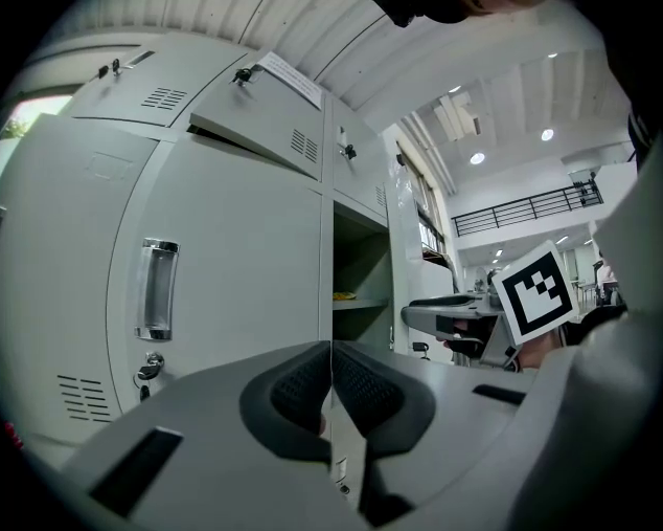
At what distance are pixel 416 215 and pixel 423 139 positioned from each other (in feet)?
15.128

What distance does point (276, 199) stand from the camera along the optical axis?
0.763ft

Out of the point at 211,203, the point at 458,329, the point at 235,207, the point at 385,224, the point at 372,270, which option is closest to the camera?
the point at 458,329

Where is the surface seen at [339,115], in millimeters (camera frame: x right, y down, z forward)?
(27, -492, 403)

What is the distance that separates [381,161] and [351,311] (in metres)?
0.597

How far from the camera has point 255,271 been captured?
0.199 metres

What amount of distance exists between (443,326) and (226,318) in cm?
25.2

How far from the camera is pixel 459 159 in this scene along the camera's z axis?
165.35 inches

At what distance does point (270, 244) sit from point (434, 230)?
495.7 centimetres

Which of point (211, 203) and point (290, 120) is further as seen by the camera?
point (290, 120)

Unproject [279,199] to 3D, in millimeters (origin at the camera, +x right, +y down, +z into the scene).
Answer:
(-83, -106, 236)

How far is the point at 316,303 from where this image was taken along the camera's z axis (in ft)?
0.844

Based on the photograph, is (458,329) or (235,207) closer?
(458,329)

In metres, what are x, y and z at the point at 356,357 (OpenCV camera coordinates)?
(0.014, 0.054, 0.085)

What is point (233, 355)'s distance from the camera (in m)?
0.162

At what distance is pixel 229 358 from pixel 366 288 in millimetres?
499

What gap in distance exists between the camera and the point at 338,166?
350 millimetres

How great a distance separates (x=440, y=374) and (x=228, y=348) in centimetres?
20.9

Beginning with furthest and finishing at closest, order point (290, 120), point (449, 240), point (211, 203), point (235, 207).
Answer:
point (449, 240), point (290, 120), point (235, 207), point (211, 203)

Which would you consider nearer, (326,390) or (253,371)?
(253,371)

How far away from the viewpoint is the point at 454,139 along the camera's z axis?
348.5cm

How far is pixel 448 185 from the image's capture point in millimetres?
5148

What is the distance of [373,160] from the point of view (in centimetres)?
48.7
